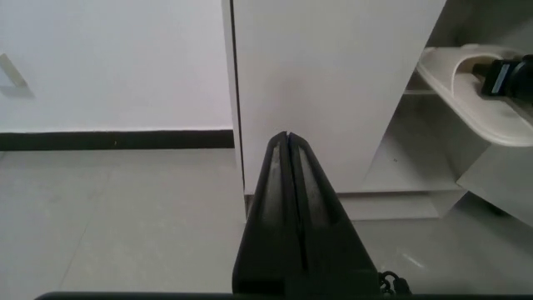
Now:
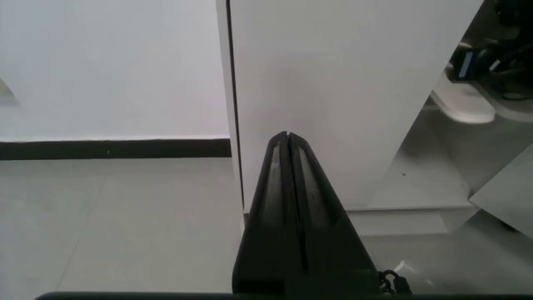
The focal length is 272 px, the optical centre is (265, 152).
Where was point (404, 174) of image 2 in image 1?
[394, 159]
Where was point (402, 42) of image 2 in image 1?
[383, 25]
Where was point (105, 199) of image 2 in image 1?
[112, 187]
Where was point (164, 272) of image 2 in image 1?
[169, 253]
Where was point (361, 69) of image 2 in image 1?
[348, 50]
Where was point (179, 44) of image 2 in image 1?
[184, 38]
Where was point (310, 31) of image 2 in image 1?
[303, 15]
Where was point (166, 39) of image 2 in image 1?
[171, 33]
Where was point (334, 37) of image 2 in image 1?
[324, 21]
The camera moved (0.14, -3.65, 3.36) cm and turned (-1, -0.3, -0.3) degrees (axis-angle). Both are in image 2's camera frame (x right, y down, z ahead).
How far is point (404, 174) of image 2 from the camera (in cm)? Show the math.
Same point in image 1: (394, 159)
Lens distortion: small
Without the rotation = (394, 159) rotated by (1, 0.3, 0.3) degrees = (396, 155)
Shift in y = 155 - 174 = -19 px
Pixels from centre = 155 - 152 = 3 px
Depth = (focal length × move down - pixels from centre × move ahead) / shift = (272 × (-3.65) - 3 × 3.36) / (-19) = (-992.8 - 10.08) / (-19) = -1002.88 / (-19) = 52.8 cm
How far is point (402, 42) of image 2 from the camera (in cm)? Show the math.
Same point in image 1: (383, 25)
Lens distortion: small
Without the rotation = (383, 25) rotated by (1, 0.3, 0.3) degrees = (386, 20)
Shift in y = 20 - 42 = -22 px
Pixels from centre = 20 - 152 = -132 px
Depth = (focal length × move down - pixels from centre × move ahead) / shift = (272 × (-3.65) - (-132) × 3.36) / (-22) = (-992.8 - (-443.52)) / (-22) = -549.28 / (-22) = 25.0 cm
